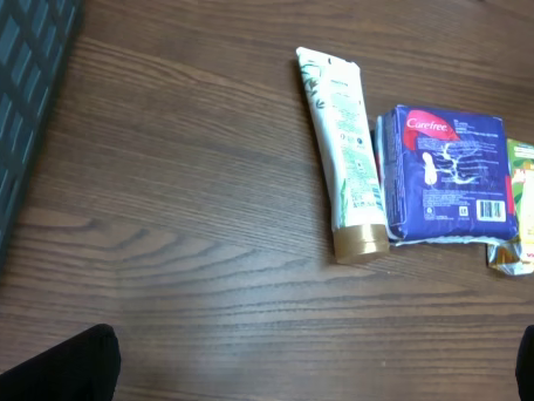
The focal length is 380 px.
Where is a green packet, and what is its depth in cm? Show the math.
Pixel: (522, 256)
Opposite edges: (521, 142), (521, 273)
Size in pixels = 273 - 142 = 131 px
Physical size ≈ 13.6 cm
Depth = focal length · physical size / size in pixels = 380 · 13.6 / 131 = 39.5 cm
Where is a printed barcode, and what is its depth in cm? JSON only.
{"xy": [491, 209], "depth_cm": 35.0}
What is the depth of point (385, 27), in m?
0.44
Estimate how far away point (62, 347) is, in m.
0.08
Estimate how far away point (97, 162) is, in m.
0.32
